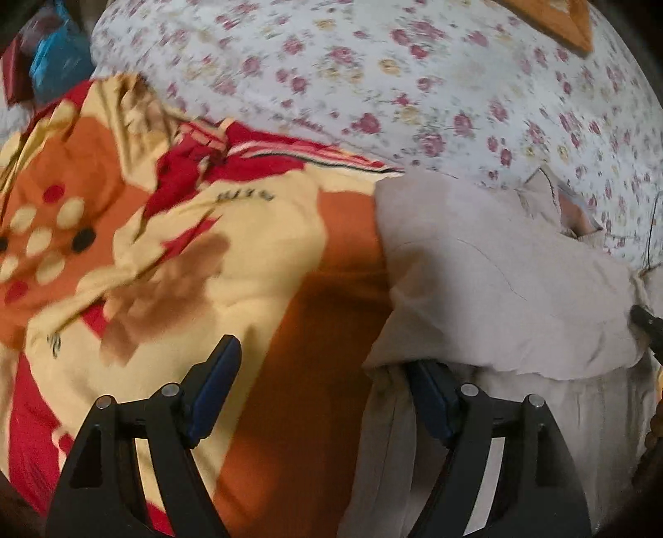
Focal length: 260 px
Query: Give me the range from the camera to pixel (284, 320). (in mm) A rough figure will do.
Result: 142
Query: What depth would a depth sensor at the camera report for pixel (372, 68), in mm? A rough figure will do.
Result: 216
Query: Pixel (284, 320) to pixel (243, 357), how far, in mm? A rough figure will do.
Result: 31
